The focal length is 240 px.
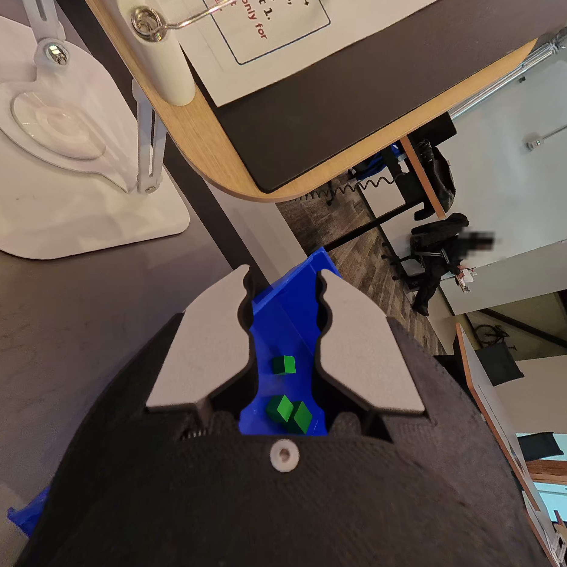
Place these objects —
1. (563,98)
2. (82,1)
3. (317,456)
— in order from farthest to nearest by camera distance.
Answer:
(563,98)
(82,1)
(317,456)

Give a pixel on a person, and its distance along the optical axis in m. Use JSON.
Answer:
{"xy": [439, 261], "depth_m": 3.492}

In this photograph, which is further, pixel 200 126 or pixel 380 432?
pixel 200 126

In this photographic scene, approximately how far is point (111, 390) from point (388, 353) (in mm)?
81

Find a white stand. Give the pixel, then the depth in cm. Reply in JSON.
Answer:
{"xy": [72, 198], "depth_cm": 20.9}

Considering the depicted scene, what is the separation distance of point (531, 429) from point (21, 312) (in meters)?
7.378

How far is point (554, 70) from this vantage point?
2.743 meters

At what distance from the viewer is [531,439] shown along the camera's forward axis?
2.443 metres

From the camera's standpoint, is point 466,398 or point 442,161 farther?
point 442,161

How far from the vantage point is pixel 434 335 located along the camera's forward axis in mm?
4491

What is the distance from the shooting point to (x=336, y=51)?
12.2 centimetres

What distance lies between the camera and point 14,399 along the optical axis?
0.149m

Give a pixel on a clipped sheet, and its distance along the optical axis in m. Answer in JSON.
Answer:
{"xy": [260, 64], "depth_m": 0.116}

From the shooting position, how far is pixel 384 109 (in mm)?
128

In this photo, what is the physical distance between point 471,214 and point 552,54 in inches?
68.39

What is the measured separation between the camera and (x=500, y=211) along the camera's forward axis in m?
3.446

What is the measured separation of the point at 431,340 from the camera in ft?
14.023

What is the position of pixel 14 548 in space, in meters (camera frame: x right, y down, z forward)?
(-0.144, 0.142, 0.131)

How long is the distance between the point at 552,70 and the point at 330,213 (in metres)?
2.931

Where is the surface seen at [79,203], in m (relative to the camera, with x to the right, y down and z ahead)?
(-0.176, -0.069, 0.211)
